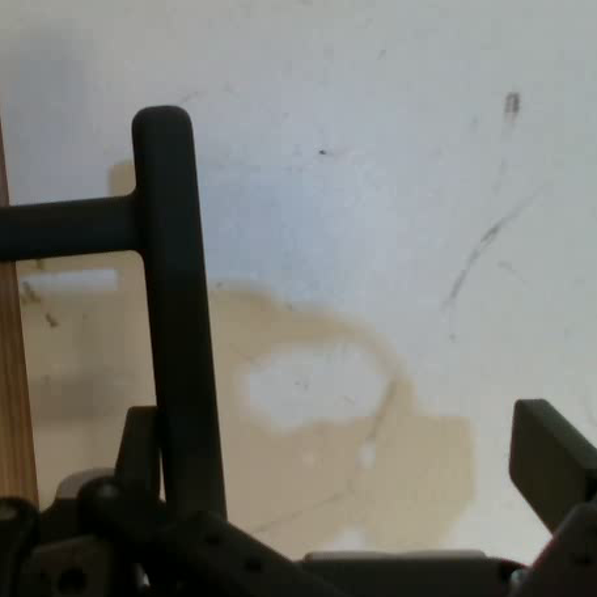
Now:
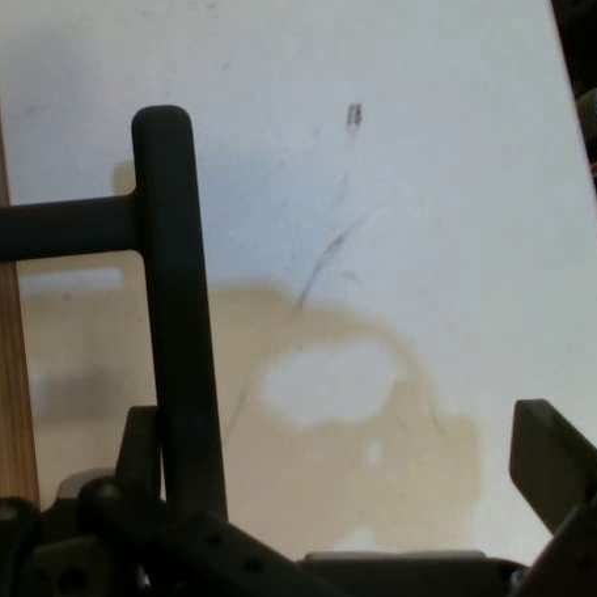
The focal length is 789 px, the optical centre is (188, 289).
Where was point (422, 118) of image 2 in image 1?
[580, 103]
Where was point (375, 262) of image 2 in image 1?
[531, 247]
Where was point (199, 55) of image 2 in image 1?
[358, 38]
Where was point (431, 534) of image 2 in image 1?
hidden
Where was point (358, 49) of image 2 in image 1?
[516, 33]
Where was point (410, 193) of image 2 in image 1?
[567, 177]
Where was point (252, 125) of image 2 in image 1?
[409, 108]
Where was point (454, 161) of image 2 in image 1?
out of view
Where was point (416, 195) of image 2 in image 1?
[574, 180]
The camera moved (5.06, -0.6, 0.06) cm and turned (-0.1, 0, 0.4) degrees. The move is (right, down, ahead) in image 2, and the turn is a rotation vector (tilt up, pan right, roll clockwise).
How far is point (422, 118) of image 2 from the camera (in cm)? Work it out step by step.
Match in image 1: (580, 103)
Lens distortion: small
Without the rotation = (580, 103) rotated by (0.1, 0, -0.4) degrees = (579, 99)
Shift in x = 579 - 422 = 157 px
Pixels from centre = 579 - 188 = 391 px
Depth = (focal length × move right - pixels from centre × move ahead) / shift = (789 × 5.06 - 391 × 0.06) / 157 = (3992.34 - 23.46) / 157 = 3968.88 / 157 = 25.3 cm
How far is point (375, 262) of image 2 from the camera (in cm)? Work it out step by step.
Match in image 1: (531, 247)
Lens distortion: small
Without the rotation = (531, 247) rotated by (0.1, 0, -0.4) degrees = (531, 243)
Shift in x = 531 - 375 = 156 px
Pixels from centre = 531 - 188 = 343 px
Depth = (focal length × move right - pixels from centre × move ahead) / shift = (789 × 5.06 - 343 × 0.06) / 156 = (3992.34 - 20.58) / 156 = 3971.76 / 156 = 25.5 cm
